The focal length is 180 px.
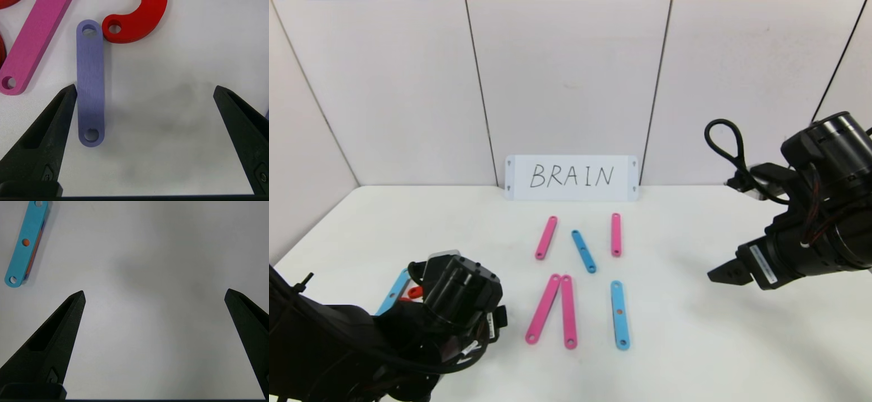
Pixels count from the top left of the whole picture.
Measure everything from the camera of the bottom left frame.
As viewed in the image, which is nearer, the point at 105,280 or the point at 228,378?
the point at 105,280

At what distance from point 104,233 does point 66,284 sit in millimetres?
86

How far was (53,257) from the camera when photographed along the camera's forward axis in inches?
9.67

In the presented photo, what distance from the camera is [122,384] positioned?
0.275 m

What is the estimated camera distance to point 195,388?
28.1cm

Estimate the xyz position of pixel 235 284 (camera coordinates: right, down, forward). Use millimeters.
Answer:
(147, -25, 260)

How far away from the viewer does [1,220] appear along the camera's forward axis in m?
0.237

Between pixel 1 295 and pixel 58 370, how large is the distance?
220 mm

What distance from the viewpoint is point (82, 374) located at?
27.1 cm

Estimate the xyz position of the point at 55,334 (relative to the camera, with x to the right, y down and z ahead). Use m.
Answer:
(-0.038, 0.016, 0.089)

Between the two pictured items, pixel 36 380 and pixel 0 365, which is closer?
pixel 36 380

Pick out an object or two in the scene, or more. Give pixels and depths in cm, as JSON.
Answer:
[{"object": "light blue strip", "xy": [26, 242], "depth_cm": 23.4}]

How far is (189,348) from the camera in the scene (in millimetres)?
271

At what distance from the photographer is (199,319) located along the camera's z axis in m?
0.265

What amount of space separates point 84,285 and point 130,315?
7.6 centimetres

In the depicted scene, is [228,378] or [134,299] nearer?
[134,299]

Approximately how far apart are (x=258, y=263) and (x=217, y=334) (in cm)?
12.0

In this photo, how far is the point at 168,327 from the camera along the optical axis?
0.869ft
